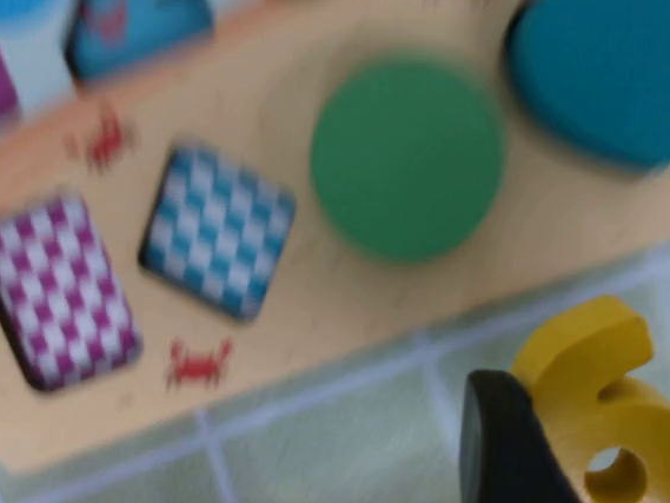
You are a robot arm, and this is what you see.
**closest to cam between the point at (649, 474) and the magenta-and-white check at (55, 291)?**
the point at (649, 474)

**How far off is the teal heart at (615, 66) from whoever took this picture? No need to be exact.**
118 mm

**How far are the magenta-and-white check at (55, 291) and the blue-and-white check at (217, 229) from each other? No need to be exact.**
33 mm

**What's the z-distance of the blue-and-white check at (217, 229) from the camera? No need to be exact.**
133 mm

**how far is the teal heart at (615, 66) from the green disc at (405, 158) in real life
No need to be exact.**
37 mm

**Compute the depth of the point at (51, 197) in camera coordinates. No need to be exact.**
132 mm

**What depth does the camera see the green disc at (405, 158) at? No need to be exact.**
122 mm

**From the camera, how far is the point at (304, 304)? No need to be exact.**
134 mm

